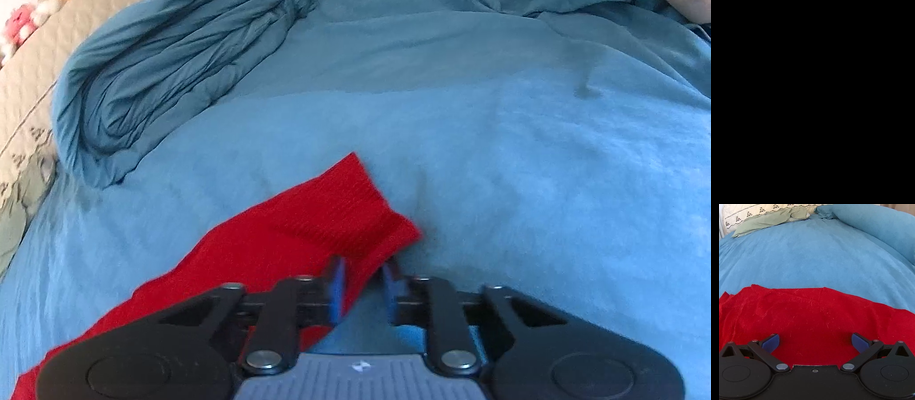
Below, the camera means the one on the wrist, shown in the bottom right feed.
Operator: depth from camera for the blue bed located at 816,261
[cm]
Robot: It's about 27.5 cm away.
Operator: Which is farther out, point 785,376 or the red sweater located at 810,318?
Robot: It's the red sweater located at 810,318.
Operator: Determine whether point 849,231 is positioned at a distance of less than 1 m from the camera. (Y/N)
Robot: Y
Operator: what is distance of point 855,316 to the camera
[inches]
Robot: That's 6.4 in.
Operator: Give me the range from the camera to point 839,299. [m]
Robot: Roughly 0.180 m.
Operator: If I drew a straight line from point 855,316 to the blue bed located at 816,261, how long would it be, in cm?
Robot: The distance is about 17.9 cm.
